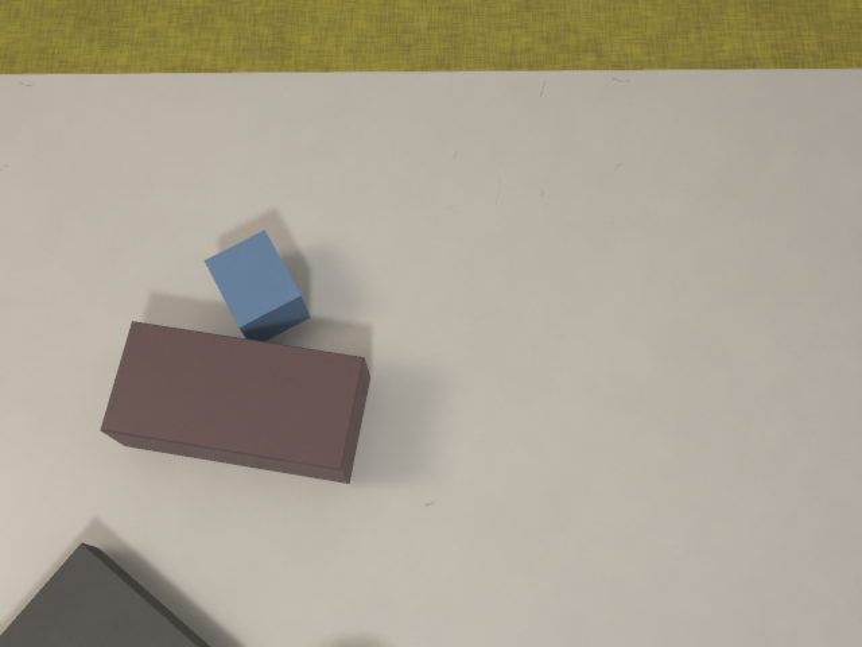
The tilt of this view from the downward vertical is 20°.
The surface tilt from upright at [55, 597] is 90°.
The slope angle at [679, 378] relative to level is 0°.
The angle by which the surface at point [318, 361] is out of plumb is 90°.
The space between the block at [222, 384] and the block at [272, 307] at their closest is 0.6 cm.
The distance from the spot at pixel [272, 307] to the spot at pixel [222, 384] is 4.9 cm.
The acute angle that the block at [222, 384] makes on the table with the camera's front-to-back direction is 76°.
